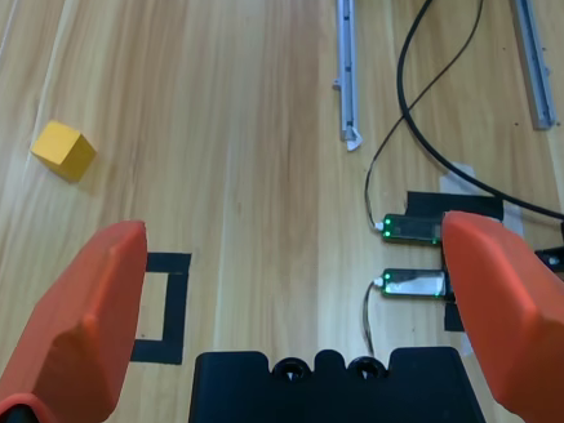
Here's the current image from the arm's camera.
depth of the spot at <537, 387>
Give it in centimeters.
Its depth is about 9.9cm.
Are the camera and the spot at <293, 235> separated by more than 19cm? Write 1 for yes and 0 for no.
1
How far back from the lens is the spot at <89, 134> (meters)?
Looks like 0.535m.
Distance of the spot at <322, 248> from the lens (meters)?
Its depth is about 0.475m.
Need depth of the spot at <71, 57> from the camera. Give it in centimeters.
57.5cm or so.
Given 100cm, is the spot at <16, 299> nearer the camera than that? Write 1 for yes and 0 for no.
1
